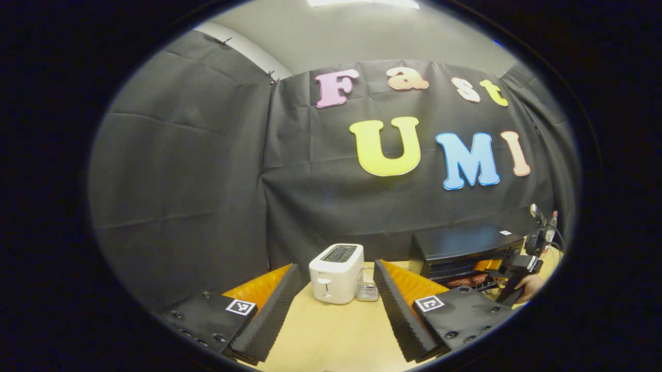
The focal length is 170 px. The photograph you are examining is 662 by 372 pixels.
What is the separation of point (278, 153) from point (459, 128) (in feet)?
3.43

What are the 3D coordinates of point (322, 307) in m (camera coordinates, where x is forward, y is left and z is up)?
(0.404, 0.026, -0.429)

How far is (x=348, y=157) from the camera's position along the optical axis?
2.625 feet

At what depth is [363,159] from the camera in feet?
2.56

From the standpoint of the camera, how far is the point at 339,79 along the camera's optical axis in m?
0.89

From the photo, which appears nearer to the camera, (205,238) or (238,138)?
(205,238)

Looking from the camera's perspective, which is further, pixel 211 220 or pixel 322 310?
pixel 211 220

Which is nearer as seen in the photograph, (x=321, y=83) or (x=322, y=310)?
(x=322, y=310)

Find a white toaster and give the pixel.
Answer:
(335,272)

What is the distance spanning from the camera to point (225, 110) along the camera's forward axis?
66.0 centimetres

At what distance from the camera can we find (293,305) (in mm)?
415

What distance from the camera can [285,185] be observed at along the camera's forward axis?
0.86 metres

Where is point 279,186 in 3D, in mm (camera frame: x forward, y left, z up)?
(862, 278, 17)

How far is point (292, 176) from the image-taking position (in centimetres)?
85.7

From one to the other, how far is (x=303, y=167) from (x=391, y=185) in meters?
0.45

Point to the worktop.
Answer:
(336, 336)

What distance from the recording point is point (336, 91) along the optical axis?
0.88 meters

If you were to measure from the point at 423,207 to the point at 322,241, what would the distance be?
53.7cm

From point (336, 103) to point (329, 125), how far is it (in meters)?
0.19
